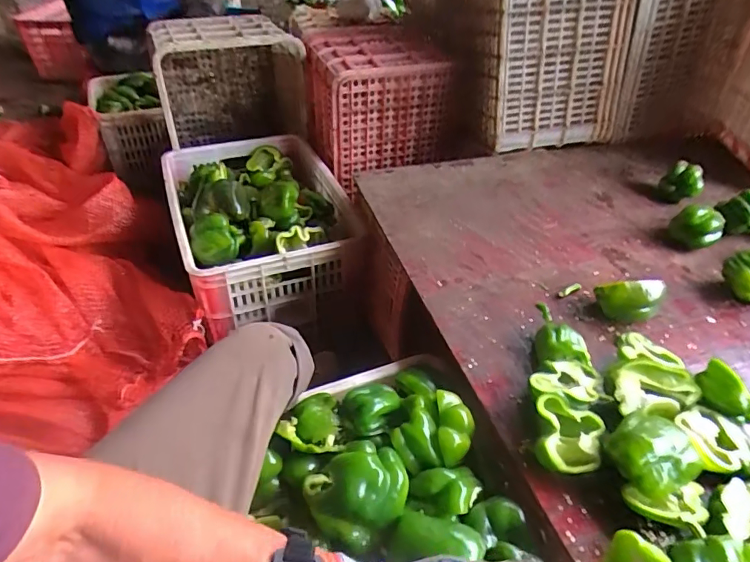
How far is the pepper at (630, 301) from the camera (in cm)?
70.1
